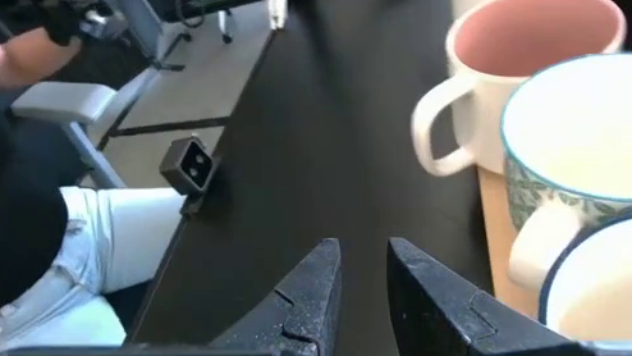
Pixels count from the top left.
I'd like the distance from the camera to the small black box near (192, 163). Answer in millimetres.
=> The small black box near (192, 163) sits about 441 millimetres away.
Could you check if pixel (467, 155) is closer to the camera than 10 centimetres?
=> No
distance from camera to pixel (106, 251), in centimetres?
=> It's about 69.6 centimetres away.
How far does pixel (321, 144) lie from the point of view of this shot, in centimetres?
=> The depth is 43.5 centimetres.
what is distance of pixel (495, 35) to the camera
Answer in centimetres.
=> Around 30.7 centimetres.
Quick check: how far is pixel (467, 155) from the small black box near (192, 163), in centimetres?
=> 27.9 centimetres or so.
